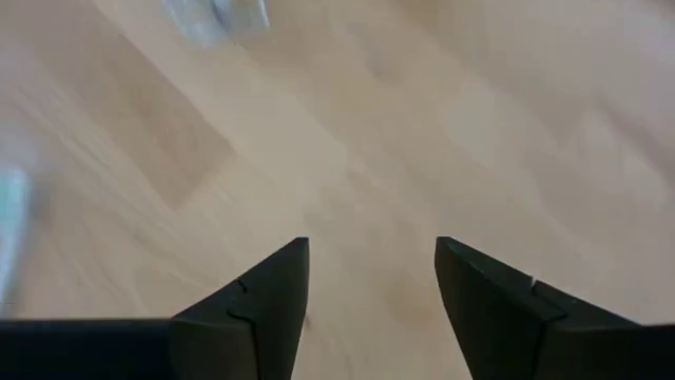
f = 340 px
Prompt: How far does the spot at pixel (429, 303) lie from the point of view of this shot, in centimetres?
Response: 17.9 cm.

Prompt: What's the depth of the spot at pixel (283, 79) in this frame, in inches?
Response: 8.3 in.

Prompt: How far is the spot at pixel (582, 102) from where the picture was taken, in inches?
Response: 8.3 in.

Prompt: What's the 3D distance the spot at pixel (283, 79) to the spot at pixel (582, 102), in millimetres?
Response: 187 mm.

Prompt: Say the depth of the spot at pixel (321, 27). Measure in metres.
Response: 0.221 m.

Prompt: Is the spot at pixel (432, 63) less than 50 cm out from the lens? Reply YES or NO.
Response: YES.

